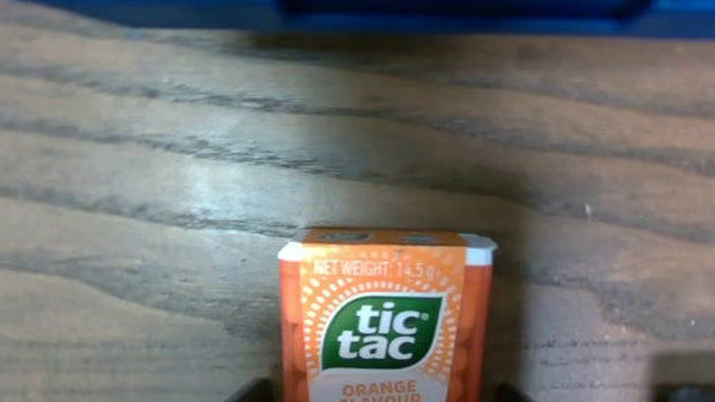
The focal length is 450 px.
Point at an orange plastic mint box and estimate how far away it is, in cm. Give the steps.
Location: (386, 288)
Edges: (284, 360), (480, 360)
Size in pixels = 480 − 284 = 196 px
Physical size ≈ 3.6 cm
Depth = focal length × physical size / size in pixels = 450 × 3.6 / 196 = 8.3 cm
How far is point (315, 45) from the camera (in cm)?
8.9
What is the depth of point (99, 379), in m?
0.10
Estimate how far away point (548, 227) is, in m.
0.10
